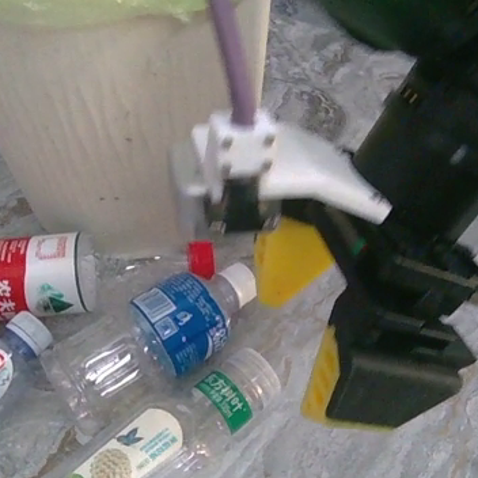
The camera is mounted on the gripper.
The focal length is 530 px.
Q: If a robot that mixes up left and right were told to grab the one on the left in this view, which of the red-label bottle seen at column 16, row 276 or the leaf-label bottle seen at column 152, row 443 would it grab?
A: The leaf-label bottle
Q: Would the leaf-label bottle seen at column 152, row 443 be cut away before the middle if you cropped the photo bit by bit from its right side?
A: No
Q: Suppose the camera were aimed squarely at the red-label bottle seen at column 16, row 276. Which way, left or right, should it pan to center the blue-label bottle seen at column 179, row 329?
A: Right
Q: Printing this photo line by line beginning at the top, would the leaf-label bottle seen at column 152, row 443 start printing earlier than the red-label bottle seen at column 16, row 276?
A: No
